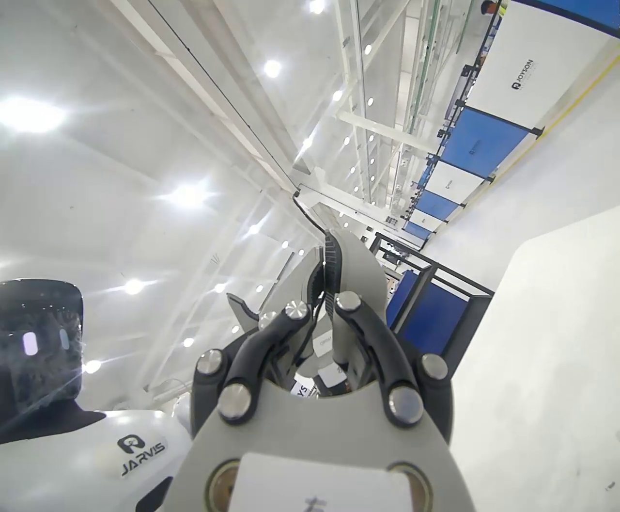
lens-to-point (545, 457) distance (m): 0.26
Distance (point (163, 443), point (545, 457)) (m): 0.53
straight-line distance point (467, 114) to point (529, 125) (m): 0.79
